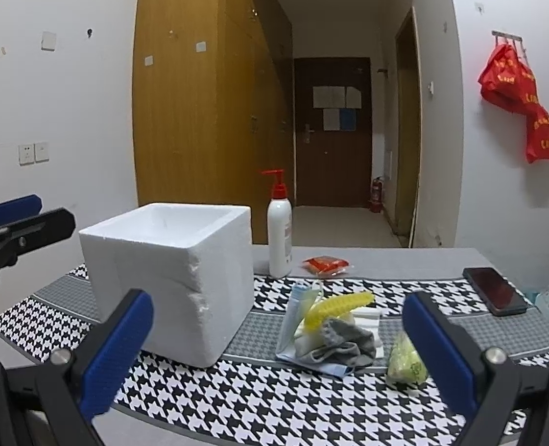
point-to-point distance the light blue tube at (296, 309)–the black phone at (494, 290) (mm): 368
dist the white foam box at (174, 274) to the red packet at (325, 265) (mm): 330
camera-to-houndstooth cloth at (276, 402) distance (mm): 278
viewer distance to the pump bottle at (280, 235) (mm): 537
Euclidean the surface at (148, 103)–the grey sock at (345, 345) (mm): 1745
